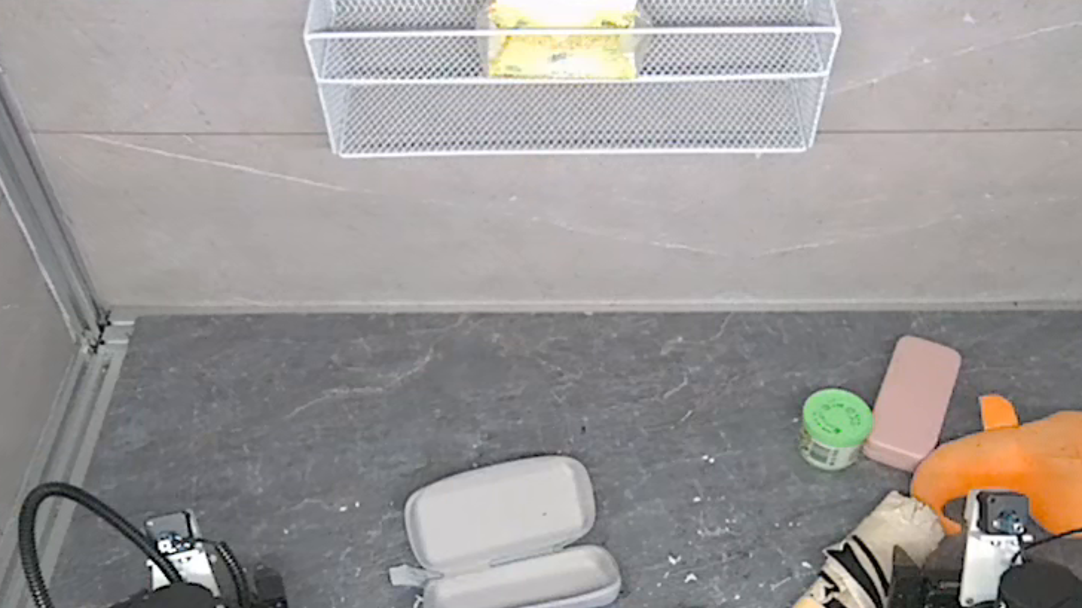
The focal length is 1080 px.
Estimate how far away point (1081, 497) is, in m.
1.000
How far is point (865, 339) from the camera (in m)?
1.214
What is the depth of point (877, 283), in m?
1.245
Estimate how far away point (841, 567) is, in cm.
96.7
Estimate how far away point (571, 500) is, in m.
1.040
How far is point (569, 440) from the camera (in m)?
1.119
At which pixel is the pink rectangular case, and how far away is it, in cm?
(919, 390), 112.8 cm
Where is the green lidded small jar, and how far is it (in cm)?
(836, 422), 107.2 cm
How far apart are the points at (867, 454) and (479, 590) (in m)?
0.418
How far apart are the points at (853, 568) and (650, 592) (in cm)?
18.5
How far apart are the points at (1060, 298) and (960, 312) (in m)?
0.128
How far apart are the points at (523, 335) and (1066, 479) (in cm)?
57.0
